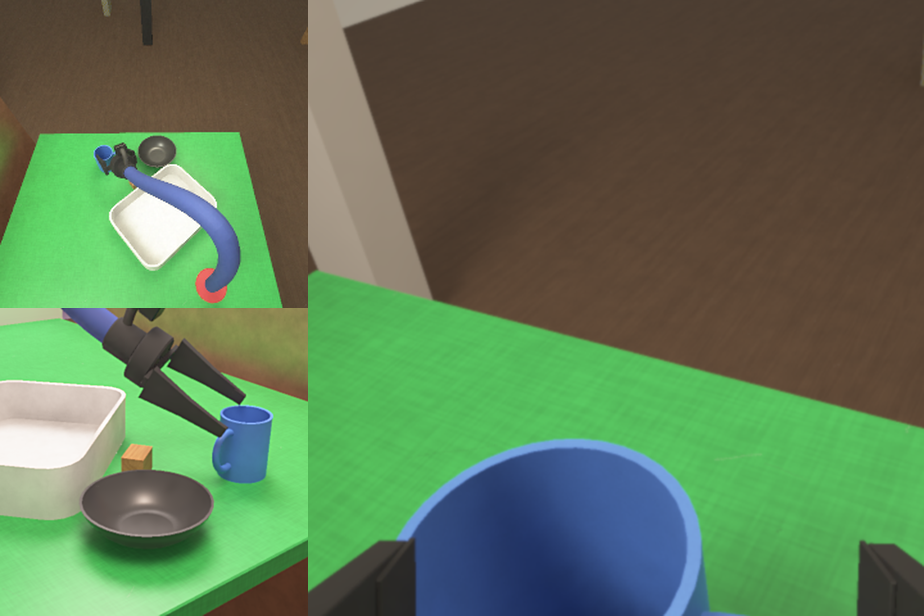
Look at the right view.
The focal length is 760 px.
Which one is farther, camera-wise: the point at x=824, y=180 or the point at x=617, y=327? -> point at x=824, y=180
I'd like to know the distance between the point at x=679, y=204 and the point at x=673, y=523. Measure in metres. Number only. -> 2.16
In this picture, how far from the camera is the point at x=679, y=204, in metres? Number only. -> 2.31
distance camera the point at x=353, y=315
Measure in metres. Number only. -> 0.44
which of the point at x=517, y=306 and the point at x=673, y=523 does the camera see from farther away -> point at x=517, y=306
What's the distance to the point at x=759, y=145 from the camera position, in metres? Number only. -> 2.59
